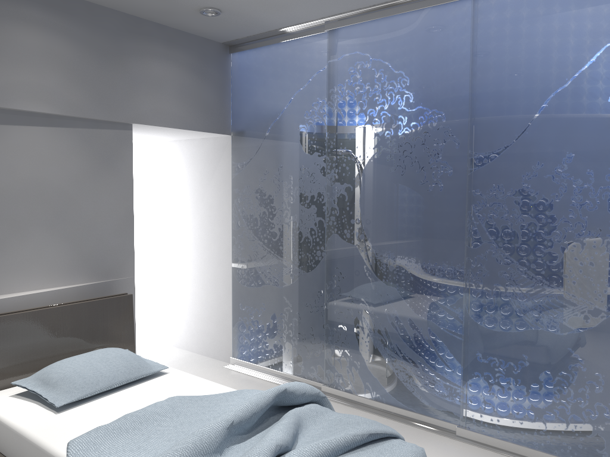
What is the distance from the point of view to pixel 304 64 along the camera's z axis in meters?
3.95

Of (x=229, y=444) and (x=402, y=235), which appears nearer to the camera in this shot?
(x=229, y=444)

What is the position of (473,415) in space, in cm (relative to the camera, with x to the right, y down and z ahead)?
(102, 114, 322)

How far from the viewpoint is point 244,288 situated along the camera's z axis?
4477mm

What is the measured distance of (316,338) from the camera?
13.2ft

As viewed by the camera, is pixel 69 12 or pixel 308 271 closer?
pixel 69 12

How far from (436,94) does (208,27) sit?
1820 millimetres

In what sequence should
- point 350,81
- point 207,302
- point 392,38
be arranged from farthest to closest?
point 207,302
point 350,81
point 392,38

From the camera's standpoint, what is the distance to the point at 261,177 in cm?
429

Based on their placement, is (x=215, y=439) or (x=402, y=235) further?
(x=402, y=235)

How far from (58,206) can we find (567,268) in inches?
120

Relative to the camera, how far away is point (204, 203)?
4776 mm

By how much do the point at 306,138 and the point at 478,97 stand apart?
52.8 inches

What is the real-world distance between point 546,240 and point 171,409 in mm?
2158

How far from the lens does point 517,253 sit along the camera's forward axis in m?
3.01

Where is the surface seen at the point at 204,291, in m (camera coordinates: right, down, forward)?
(-0.92, 0.58, 4.84)

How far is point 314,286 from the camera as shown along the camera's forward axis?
400 centimetres

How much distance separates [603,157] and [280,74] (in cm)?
237

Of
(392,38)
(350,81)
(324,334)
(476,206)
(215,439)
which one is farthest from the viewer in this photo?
(324,334)

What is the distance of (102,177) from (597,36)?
10.1 feet

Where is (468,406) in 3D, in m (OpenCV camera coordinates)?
(1.00, 1.09, 3.23)

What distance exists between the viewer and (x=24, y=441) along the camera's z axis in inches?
94.6

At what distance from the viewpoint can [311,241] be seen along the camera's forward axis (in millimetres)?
3996
